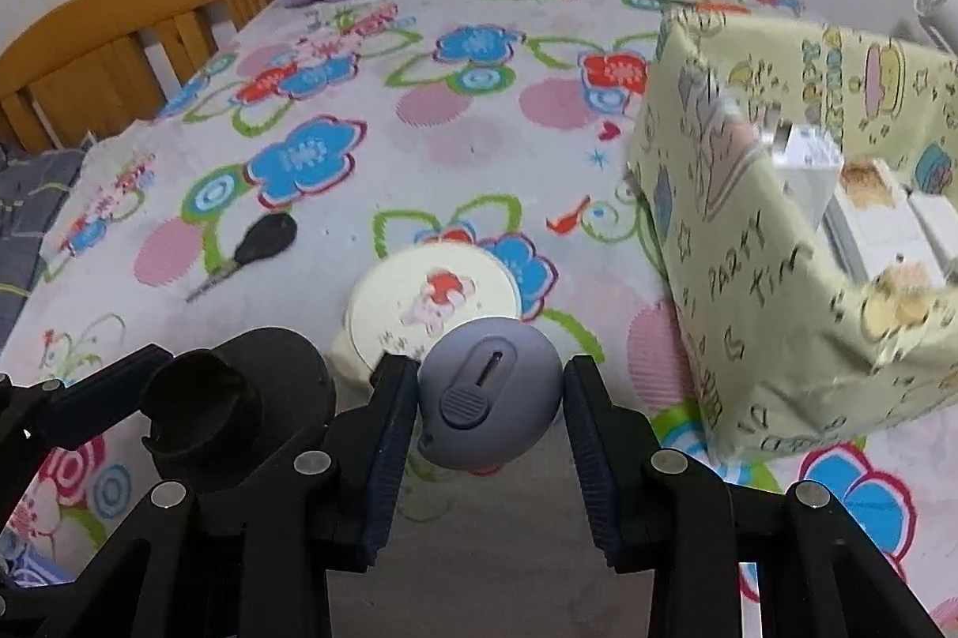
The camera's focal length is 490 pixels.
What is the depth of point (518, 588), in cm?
12.9
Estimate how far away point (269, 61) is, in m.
0.421
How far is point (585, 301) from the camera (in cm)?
20.3
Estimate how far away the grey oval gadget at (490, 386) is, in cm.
12.7
